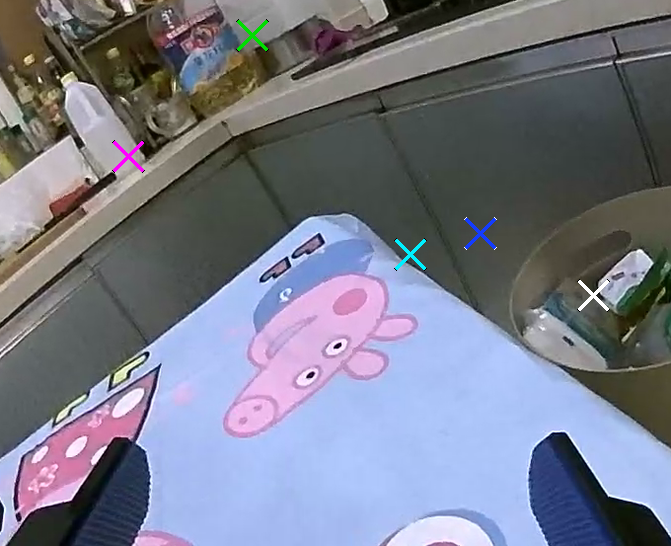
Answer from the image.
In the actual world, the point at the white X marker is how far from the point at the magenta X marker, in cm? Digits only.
99.5

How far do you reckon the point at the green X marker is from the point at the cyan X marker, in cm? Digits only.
75.6

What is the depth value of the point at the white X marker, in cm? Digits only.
47.8

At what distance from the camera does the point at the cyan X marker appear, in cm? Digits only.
100.2

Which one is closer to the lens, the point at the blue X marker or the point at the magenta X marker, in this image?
point at the blue X marker

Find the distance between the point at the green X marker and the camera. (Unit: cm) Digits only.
140.4

